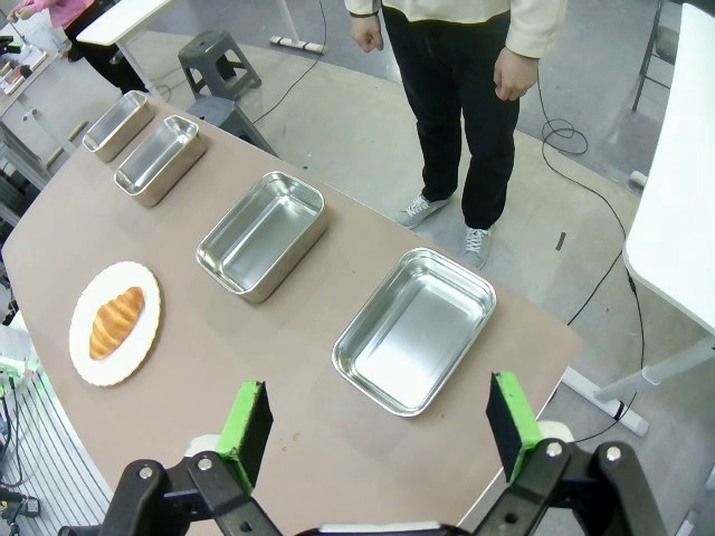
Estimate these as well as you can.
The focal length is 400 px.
The scene depth at point 381,233 is 0.6 m.
Measured in 3D, the distance from point 172,88 to point 318,108 is 1.2 m.
The z-distance from the camera to point 172,88 is 2.4 m.
Point 407,181 is at a depth of 1.7 m.
Straight-line distance, point 407,181 to point 117,292: 1.4 m.
